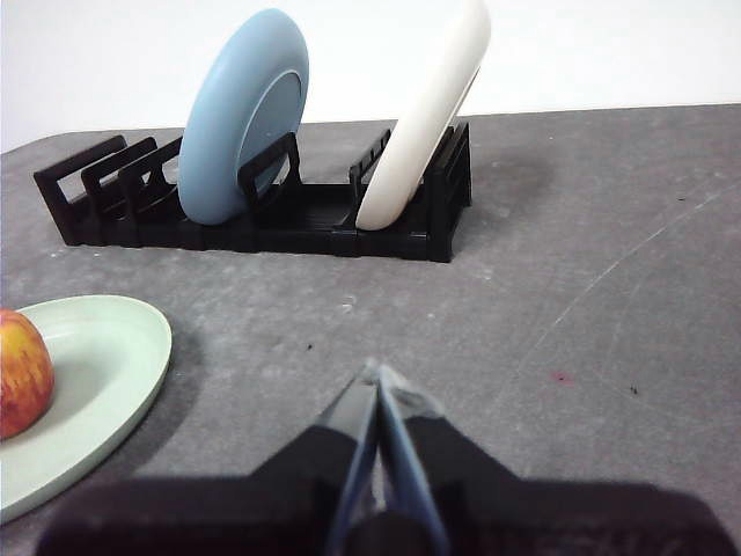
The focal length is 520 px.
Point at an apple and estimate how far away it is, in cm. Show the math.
Pixel: (27, 370)
Edge pixels: (27, 319), (27, 428)
Size in the image = 428 − 319 = 109 px
Actual size ≈ 6.3 cm
Depth = focal length × actual size / size in the image = 520 × 6.3 / 109 = 30.1 cm
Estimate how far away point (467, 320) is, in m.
0.353
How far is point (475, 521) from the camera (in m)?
0.054
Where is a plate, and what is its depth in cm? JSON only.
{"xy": [109, 342], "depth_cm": 37.1}
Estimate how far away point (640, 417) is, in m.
0.266
